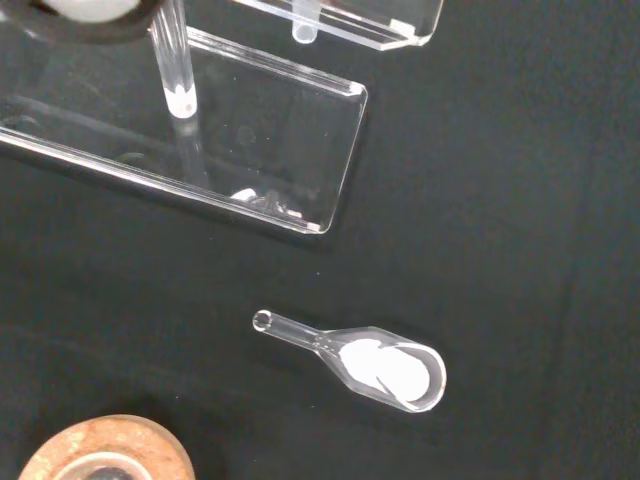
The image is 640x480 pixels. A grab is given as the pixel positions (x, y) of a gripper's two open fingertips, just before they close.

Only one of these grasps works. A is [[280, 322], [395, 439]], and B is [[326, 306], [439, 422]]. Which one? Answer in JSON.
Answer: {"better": "B", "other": "slips"}

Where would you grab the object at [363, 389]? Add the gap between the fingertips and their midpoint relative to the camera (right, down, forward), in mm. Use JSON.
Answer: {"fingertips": [[335, 296], [434, 435]], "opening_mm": 90, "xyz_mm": [33, 67, 328]}

